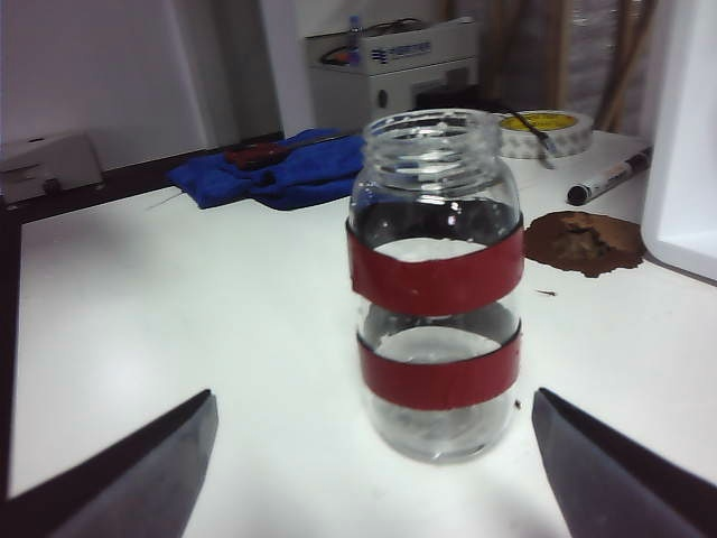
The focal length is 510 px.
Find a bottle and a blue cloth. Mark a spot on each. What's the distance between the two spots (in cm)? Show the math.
Bottle: pixel (434, 226), depth: about 15.1 cm
Blue cloth: pixel (317, 174), depth: about 48.1 cm
Offset in the image plane: about 10.0 cm
Depth offset = 48.1 - 15.1 = 33.0 cm
Distance = sqrt(offset in the image plane^2 + depth offset^2) = sqrt(10.0^2 + 33.0^2) = 34.5 cm
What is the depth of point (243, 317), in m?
0.325
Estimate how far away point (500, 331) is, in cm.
17.3
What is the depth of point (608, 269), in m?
0.330
